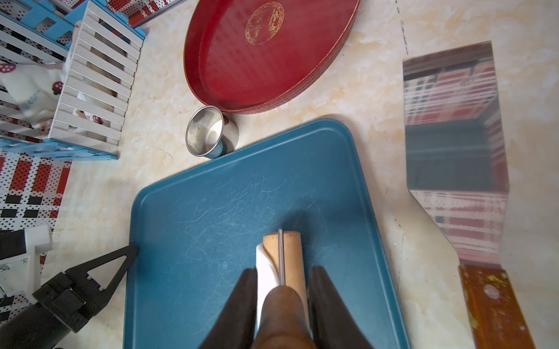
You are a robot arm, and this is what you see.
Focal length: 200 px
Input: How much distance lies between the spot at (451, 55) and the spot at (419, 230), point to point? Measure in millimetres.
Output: about 161 millimetres
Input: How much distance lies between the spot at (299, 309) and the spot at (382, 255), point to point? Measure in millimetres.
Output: about 138 millimetres
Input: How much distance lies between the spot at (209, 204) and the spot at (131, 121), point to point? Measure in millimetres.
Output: about 287 millimetres
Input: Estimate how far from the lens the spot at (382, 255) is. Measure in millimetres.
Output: about 177 millimetres
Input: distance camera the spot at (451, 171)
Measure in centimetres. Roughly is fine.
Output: about 17 centimetres
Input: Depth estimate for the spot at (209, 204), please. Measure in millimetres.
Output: about 280 millimetres
